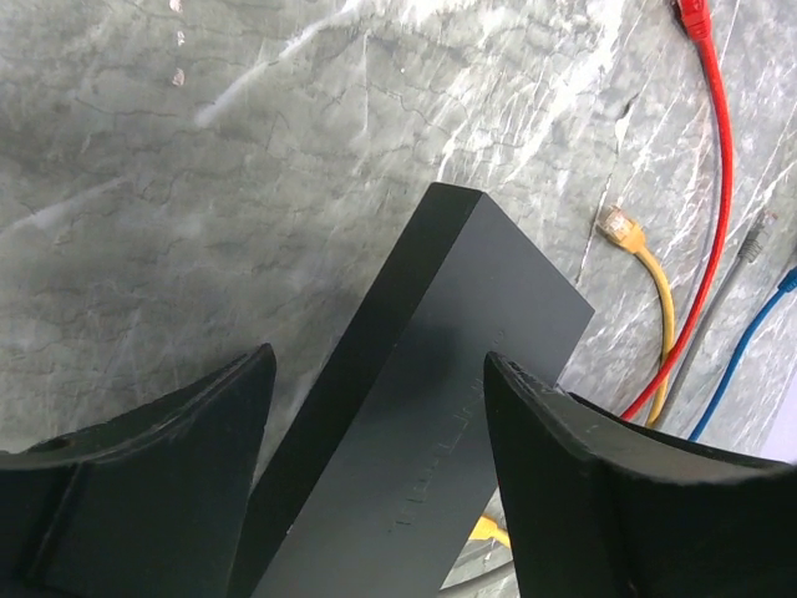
<question>If the yellow plug at pixel (486, 530) were turned to face the red plug at pixel (699, 25), would it be facing to the left or right in the photo?</question>
<answer>right</answer>
<question>Is the list [the red plug at pixel (699, 25), the yellow plug at pixel (486, 530)] already sorted by image x from smallest to largest, with x growing rightward?</question>
<answer>no</answer>
